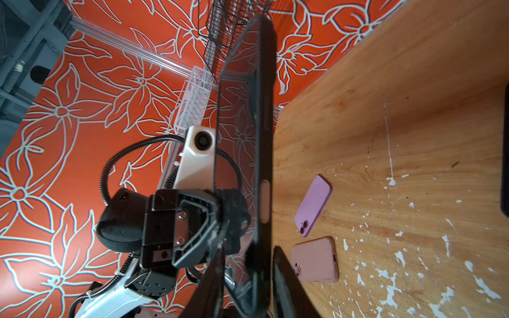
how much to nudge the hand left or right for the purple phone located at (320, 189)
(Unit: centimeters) Looks like 18.5cm to the right.
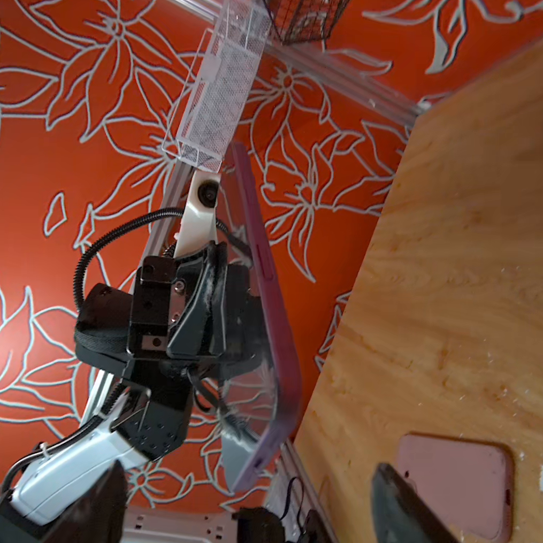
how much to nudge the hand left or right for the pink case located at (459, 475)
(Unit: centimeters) Looks like 21.2cm to the right.
